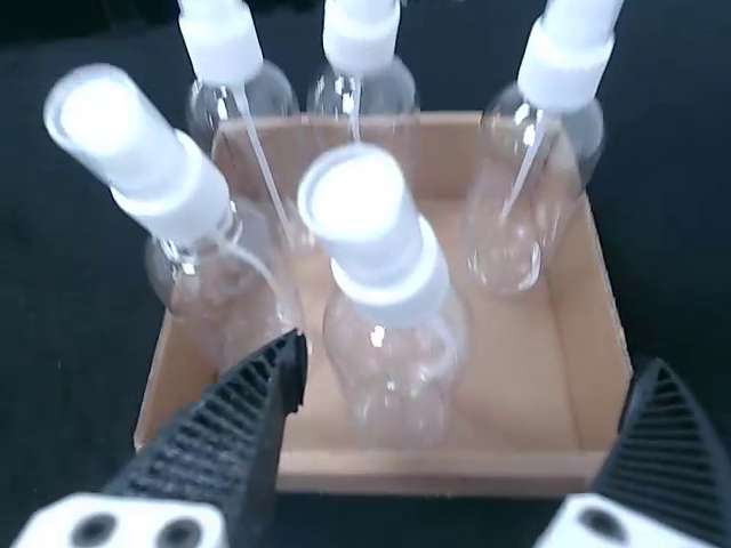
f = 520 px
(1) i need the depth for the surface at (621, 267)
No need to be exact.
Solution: 9 in
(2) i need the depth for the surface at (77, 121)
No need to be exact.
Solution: 4 in
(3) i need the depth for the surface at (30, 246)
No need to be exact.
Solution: 10 in
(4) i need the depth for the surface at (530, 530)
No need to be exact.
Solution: 7 in
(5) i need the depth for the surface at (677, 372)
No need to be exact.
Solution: 8 in
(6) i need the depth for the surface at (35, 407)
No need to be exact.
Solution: 9 in
